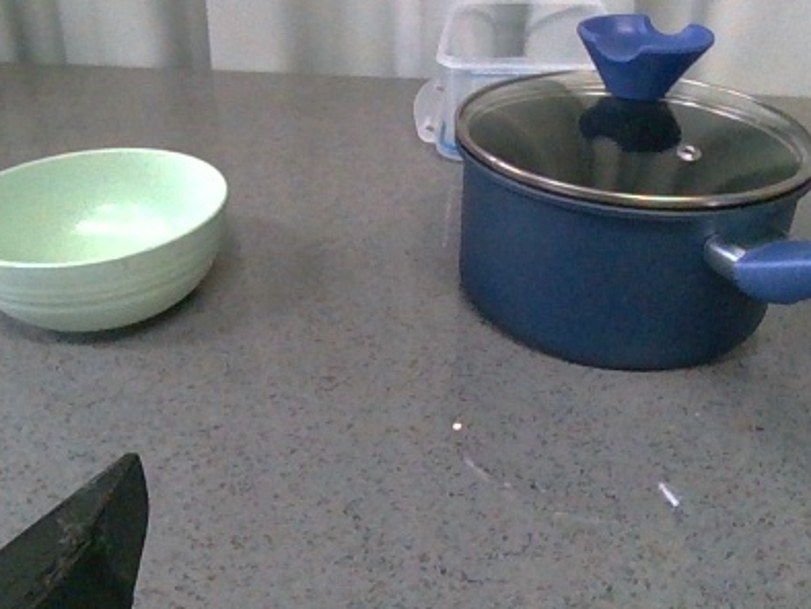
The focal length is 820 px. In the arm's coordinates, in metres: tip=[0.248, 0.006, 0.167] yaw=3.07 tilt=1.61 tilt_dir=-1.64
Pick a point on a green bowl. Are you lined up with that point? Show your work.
Green bowl: at (87, 241)
Going straight down, the gripper lands: below the picture
Error right in the picture ≈ -0.192 m
Error up in the picture ≈ 0.344 m
Picture right, in the arm's axes = (cos(yaw), sin(yaw)) = (cos(3.07), sin(3.07)) = (-0.997, 0.072)
Picture up, in the arm's axes = (-sin(yaw), cos(yaw)) = (-0.072, -0.997)
Move = error right · picture right + error up · picture up = -0.192 · (-0.997, 0.072) + 0.344 · (-0.072, -0.997) = (0.167, -0.357) m
Target = tip + move = (0.248, 0.006) + (0.167, -0.357) = (0.415, -0.351) m
Length of the move = √(0.167² + (-0.357)²) = 0.394 m
Lined up (within 0.02 m)? 0.394 ≥ 0.02, so no
